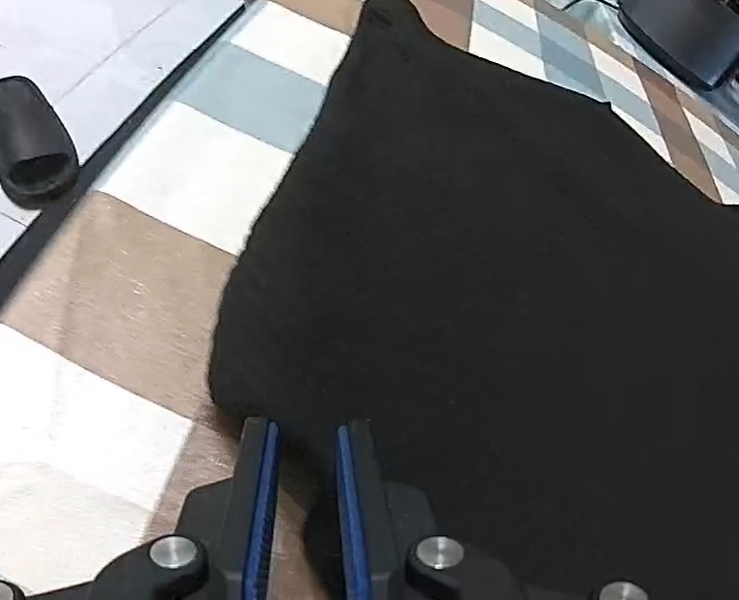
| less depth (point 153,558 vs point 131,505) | point 153,558 |
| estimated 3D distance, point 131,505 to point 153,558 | 3.8 inches |
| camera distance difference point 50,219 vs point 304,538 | 23.5 inches |
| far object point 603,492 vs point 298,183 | point 298,183 |
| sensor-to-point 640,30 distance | 42.1 inches |
